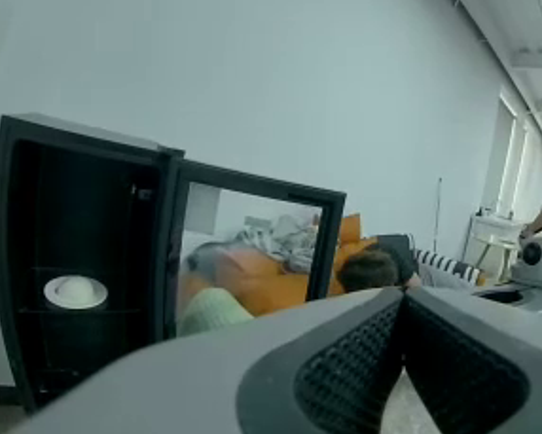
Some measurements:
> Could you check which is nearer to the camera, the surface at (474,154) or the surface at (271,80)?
the surface at (271,80)
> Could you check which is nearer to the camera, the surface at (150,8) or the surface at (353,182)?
the surface at (150,8)
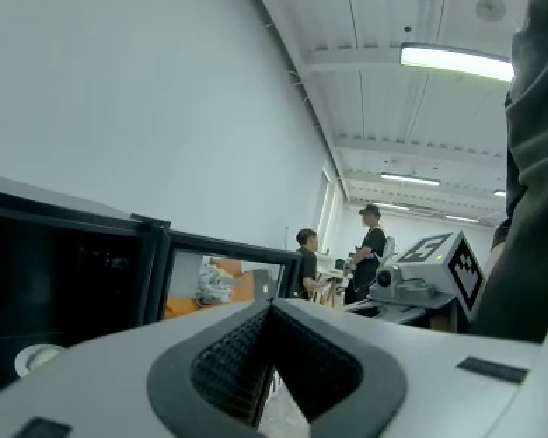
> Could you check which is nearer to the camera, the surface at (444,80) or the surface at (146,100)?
the surface at (146,100)
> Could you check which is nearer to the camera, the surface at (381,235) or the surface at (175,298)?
the surface at (175,298)
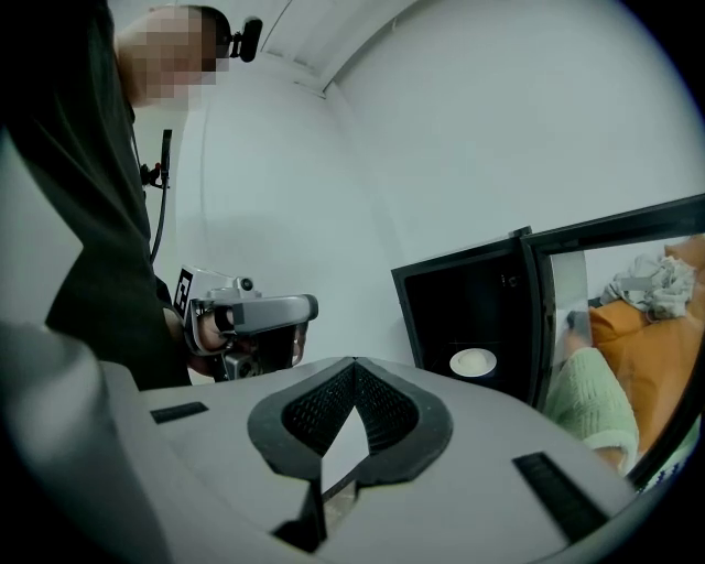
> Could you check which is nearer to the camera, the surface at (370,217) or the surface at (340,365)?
the surface at (340,365)
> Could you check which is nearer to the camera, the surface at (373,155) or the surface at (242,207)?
the surface at (242,207)
